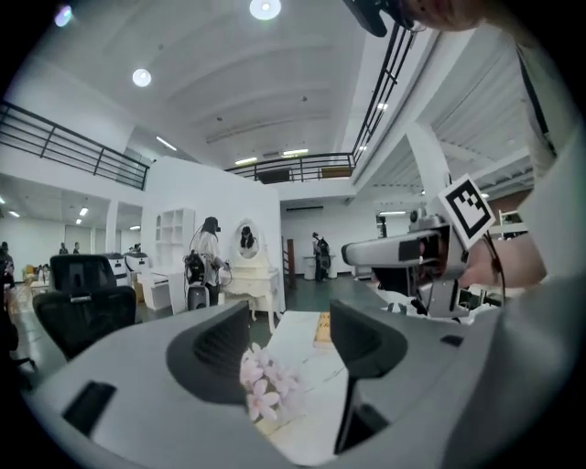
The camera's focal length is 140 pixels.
Is the spot at pixel <282, 171> less than 1.6m out from the lens?
A) Yes
B) No
Answer:
B)
Is the spot at pixel <238, 236> less than 1.2m out from the lens?
A) No
B) Yes
Answer:
A)
Is the spot at pixel <274, 140> less than 10m out from the lens?
A) Yes
B) No
Answer:
A)
Is the spot at pixel <265, 133> less than 6m out from the lens?
A) No
B) Yes
Answer:
B)
Is the spot at pixel <256, 310> less than 1m out from the lens?
A) Yes
B) No
Answer:
B)
